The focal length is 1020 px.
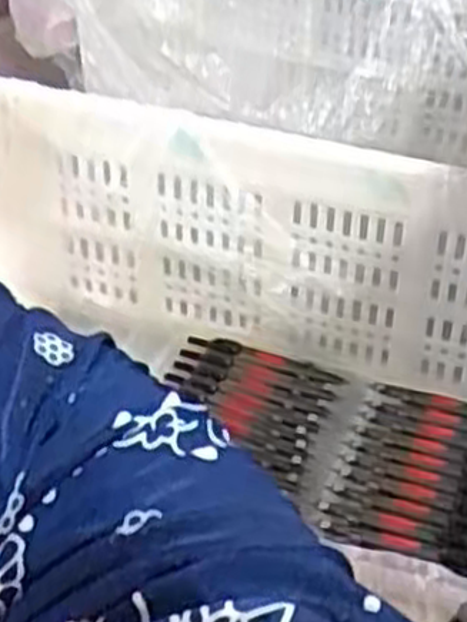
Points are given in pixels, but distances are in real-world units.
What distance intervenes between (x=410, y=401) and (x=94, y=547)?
564 mm

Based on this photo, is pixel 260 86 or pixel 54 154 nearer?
pixel 54 154

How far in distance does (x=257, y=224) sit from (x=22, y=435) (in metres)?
0.495

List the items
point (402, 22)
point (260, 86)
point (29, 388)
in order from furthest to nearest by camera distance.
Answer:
point (260, 86) > point (402, 22) > point (29, 388)

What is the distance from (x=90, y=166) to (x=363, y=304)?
0.223 meters

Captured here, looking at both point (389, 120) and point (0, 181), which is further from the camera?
point (389, 120)

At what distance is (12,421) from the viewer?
0.816ft

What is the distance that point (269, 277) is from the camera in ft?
2.444

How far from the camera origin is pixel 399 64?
0.857 metres

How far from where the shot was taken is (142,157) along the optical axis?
73.5cm

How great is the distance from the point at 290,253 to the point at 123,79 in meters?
0.289

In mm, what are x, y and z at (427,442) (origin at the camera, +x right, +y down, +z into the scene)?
(142, 96, 734)

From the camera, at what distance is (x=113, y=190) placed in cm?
76.8

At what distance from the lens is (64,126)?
2.440 ft

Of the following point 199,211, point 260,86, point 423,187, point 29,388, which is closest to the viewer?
point 29,388

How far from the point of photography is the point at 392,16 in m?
0.847

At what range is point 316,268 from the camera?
2.431ft

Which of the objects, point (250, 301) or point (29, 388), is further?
point (250, 301)

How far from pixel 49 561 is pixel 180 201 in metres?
0.537

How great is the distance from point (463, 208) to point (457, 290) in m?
0.070

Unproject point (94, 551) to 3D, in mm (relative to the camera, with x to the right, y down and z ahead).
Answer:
(-30, 52, 223)

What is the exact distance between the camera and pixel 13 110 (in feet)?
2.455

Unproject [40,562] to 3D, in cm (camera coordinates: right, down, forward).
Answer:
(-4.3, 5.6, 22.9)
